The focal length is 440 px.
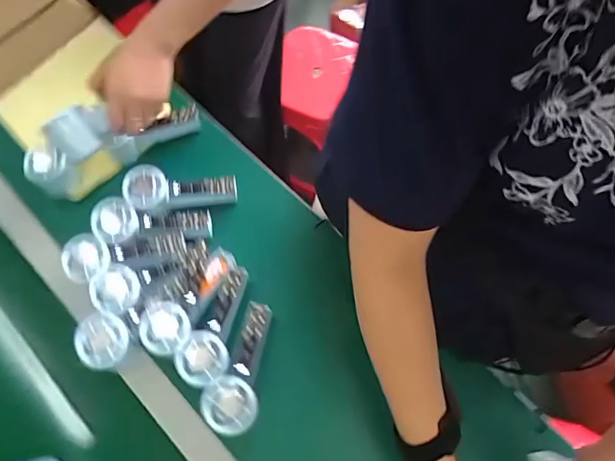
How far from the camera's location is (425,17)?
250mm

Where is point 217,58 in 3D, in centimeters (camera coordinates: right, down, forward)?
(-18.6, -35.6, 90.1)

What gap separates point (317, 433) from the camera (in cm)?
51.8

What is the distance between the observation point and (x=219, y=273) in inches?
22.63

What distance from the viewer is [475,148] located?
0.998 ft

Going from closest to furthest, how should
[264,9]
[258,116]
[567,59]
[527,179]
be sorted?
[567,59], [527,179], [264,9], [258,116]

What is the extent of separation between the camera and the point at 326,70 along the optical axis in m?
1.093

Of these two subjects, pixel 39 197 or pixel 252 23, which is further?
pixel 252 23

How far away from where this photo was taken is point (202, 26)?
0.547 m

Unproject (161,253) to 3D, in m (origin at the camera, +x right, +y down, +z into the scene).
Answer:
(-0.196, 0.031, 0.585)

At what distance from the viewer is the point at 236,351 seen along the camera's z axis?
53.0 cm

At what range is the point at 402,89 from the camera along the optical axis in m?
0.282

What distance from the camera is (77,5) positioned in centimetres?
76.7

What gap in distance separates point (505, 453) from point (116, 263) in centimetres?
51.5

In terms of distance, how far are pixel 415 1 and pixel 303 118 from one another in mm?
813

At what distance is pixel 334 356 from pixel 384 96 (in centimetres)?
36.9

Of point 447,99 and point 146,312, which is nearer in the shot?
point 447,99

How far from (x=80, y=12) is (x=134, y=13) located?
0.394 metres

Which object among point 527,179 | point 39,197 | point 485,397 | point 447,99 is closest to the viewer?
point 527,179

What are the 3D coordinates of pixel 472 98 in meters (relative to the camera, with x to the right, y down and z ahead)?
(0.109, -0.087, 0.287)

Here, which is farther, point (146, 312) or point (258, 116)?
point (258, 116)

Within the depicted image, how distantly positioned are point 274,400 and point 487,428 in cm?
24.7

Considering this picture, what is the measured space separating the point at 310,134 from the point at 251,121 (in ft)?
0.481
